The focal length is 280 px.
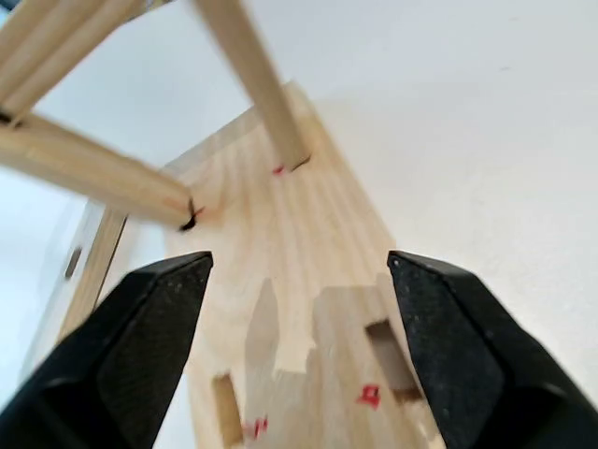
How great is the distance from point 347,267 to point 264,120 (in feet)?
0.307

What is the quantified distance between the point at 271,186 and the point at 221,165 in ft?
0.208

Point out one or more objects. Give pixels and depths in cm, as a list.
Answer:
- seat board (312, 211): 16.2 cm

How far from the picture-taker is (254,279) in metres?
0.158

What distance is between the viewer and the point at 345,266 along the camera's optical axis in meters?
0.137

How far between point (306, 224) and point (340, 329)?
61 millimetres

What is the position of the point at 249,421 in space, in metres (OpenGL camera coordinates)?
(-0.022, -0.081, -0.128)

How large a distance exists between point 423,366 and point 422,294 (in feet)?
0.065

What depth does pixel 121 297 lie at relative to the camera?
6.3 centimetres

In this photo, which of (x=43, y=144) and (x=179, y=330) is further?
(x=43, y=144)

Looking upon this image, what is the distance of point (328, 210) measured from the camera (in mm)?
158

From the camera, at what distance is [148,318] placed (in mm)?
63

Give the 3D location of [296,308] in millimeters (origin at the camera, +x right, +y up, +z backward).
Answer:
(-1, -33, -139)

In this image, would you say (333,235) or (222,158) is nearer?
(333,235)

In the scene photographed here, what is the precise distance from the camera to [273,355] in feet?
0.443

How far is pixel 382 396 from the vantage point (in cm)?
10.5

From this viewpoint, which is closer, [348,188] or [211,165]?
[348,188]

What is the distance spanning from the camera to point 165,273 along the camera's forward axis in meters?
0.072
